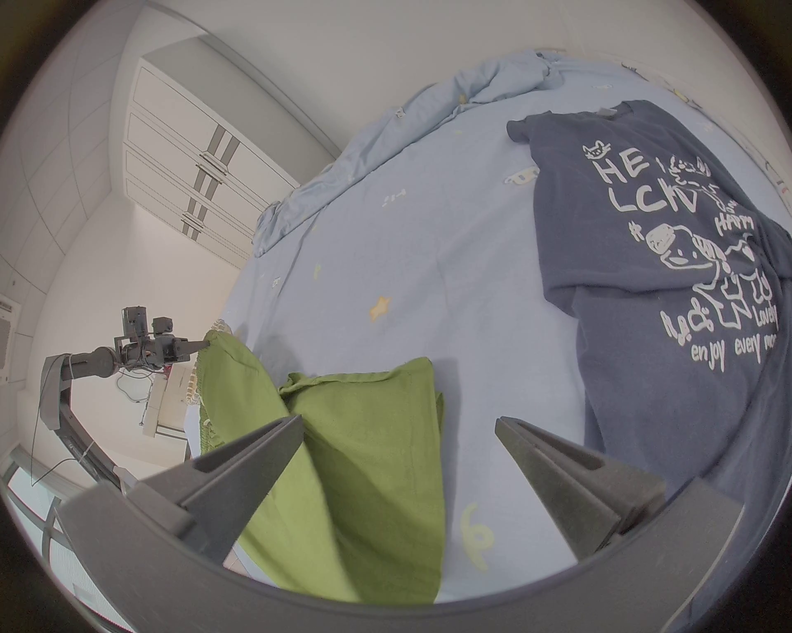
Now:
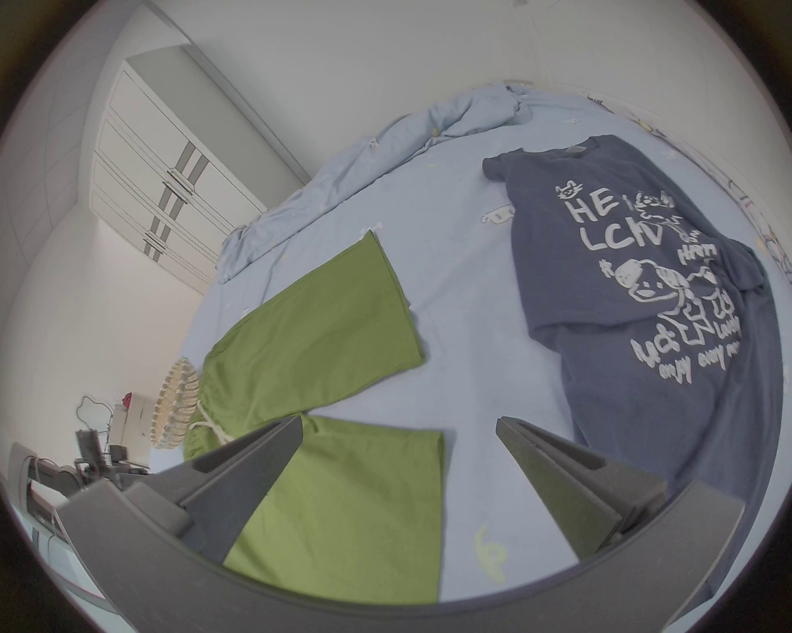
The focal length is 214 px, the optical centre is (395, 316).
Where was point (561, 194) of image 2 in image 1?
[588, 154]
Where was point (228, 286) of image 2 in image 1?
[262, 259]
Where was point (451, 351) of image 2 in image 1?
[461, 312]
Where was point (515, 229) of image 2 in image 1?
[538, 189]
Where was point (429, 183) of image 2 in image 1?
[454, 149]
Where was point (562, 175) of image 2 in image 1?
[589, 135]
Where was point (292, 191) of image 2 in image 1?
[323, 166]
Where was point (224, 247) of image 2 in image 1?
[259, 222]
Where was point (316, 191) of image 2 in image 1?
[344, 164]
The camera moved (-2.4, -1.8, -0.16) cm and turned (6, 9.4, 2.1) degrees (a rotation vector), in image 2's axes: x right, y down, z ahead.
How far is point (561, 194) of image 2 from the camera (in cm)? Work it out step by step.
Same point in image 1: (588, 154)
Lens distortion: too large to triangulate
Depth by eye: about 19.3 cm
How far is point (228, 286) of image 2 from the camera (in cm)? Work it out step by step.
Same point in image 1: (262, 259)
Lens distortion: too large to triangulate
Depth by eye: about 75.4 cm
